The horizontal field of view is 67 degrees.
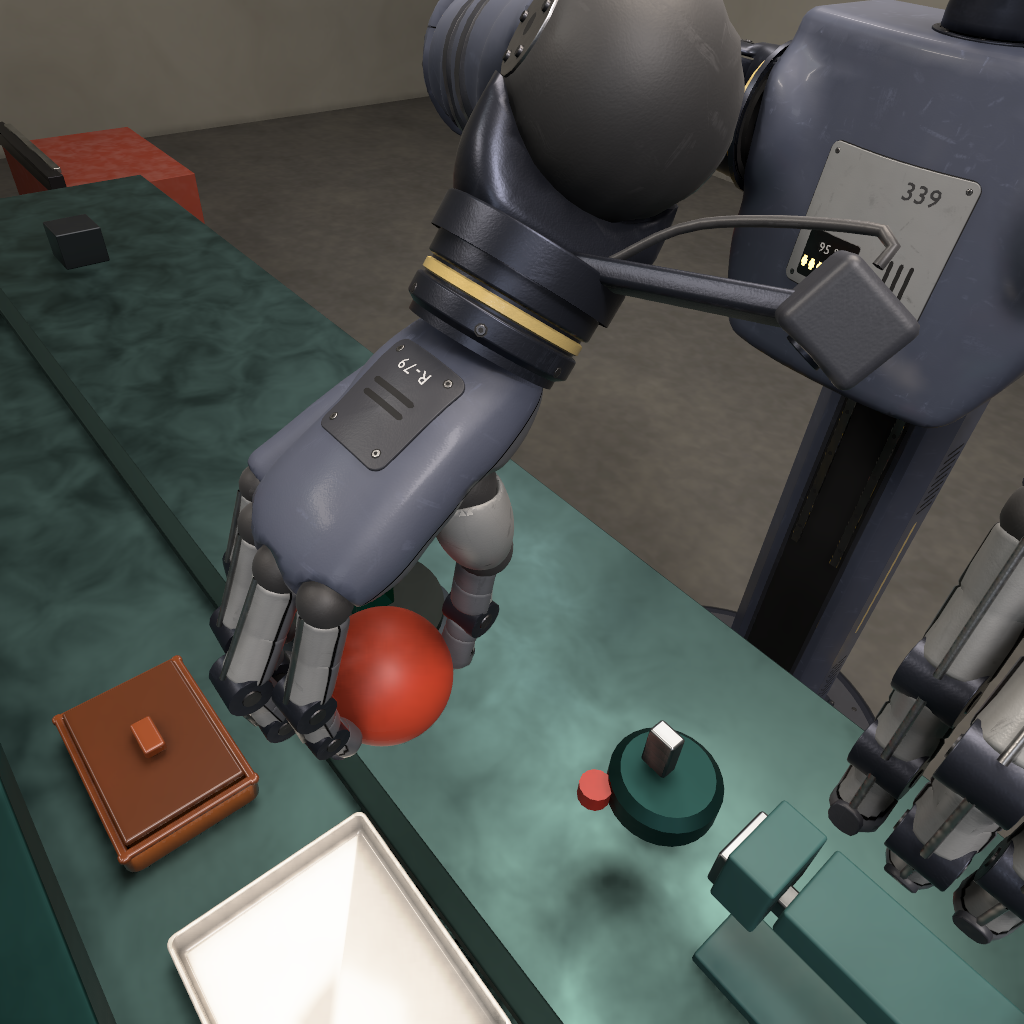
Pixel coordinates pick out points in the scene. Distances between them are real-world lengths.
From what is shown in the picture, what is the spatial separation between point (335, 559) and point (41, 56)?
4437 mm

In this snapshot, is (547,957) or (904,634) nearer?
(547,957)

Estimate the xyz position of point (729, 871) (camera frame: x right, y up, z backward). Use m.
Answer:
(0.112, -0.185, -0.399)

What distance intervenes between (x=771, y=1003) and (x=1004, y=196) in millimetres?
559

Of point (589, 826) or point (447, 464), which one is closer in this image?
point (447, 464)

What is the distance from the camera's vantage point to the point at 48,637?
622 millimetres

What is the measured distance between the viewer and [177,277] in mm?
1105

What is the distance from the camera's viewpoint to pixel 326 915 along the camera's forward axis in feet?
1.559

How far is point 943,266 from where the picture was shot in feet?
1.947

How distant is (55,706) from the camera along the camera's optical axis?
576mm

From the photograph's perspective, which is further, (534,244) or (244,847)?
(244,847)

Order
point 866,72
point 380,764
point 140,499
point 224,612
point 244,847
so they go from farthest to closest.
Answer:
point 140,499 → point 866,72 → point 380,764 → point 244,847 → point 224,612

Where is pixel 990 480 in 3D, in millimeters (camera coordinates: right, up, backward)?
(1360, 90, -2202)

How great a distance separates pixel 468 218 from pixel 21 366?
2.931 feet

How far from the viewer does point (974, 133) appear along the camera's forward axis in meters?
0.551

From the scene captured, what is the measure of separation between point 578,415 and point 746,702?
1764 millimetres

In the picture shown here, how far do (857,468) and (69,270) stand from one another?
109.7cm

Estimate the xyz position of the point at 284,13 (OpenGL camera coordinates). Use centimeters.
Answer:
(-120.5, 264.0, -410.1)

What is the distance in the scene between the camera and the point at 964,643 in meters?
0.175

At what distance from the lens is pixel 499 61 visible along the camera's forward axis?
0.254 metres

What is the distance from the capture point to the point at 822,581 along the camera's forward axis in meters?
1.035

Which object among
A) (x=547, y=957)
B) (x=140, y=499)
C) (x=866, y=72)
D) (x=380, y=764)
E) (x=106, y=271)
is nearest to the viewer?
(x=547, y=957)

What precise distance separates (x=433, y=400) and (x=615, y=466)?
1.938 m
